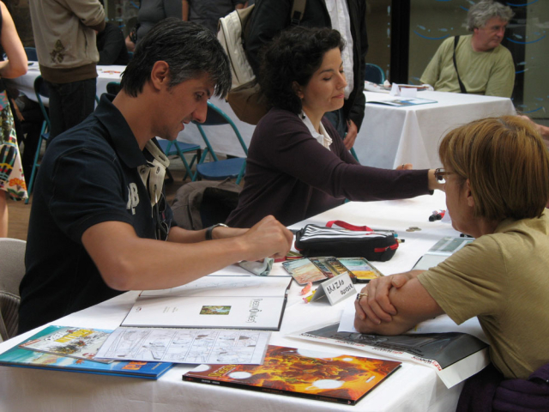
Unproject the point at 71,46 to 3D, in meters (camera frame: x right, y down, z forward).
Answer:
(-1.30, -1.02, 3.79)

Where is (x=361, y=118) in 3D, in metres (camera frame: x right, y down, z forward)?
(0.46, -0.46, 3.13)

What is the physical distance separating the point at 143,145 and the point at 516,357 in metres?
0.97

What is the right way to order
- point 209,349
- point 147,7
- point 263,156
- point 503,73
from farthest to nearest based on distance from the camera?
point 147,7, point 503,73, point 263,156, point 209,349

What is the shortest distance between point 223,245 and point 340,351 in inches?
15.2

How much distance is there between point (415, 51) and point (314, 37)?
5060mm

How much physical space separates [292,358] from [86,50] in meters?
3.41

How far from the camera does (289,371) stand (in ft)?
3.04

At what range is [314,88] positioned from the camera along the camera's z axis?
2146mm

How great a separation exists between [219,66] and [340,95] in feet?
2.81

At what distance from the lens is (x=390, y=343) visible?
3.38 ft

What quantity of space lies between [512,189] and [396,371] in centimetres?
39

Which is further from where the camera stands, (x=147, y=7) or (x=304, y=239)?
(x=147, y=7)

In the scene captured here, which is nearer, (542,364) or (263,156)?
(542,364)

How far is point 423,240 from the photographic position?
1658 millimetres

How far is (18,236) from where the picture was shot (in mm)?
3766

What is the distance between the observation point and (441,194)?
7.11 ft

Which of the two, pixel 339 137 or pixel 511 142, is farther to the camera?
pixel 339 137

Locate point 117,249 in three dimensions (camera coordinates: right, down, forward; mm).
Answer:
(-301, 83, 1135)

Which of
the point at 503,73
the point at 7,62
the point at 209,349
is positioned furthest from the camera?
the point at 503,73

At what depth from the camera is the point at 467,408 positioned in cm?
101

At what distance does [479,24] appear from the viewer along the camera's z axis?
4723 millimetres

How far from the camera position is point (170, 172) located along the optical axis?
5.39 m
